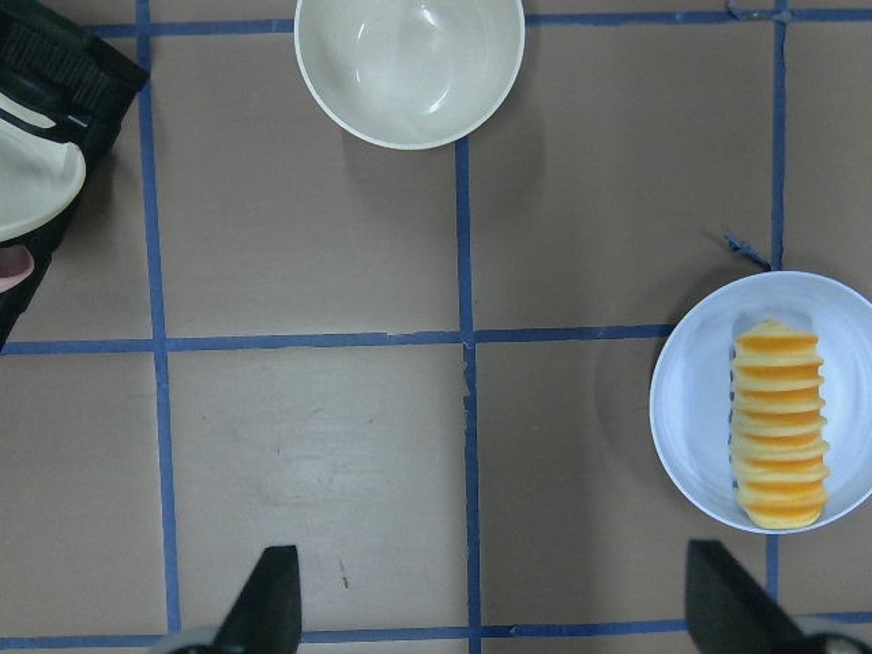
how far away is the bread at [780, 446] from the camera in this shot 45.5 centimetres
